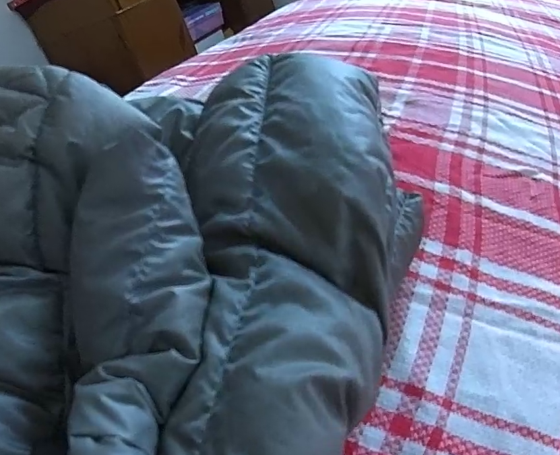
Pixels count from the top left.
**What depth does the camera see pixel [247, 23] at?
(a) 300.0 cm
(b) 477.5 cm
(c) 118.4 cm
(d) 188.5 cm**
(d)

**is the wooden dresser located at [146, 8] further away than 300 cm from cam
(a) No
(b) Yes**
(a)

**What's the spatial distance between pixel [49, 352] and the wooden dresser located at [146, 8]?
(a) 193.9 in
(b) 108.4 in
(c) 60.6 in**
(c)

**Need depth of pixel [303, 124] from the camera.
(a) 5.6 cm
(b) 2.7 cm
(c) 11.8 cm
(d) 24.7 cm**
(c)

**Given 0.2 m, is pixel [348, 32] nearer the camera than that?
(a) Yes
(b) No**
(b)

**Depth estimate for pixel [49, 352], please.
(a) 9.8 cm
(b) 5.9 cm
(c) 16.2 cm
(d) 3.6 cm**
(a)

